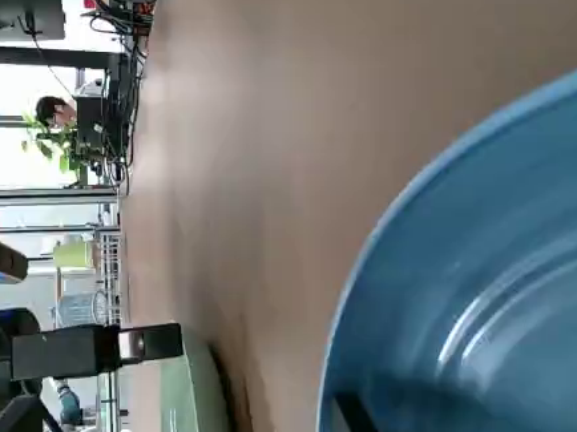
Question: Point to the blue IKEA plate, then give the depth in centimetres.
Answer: 511,295, 11.1 cm

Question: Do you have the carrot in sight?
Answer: Nope

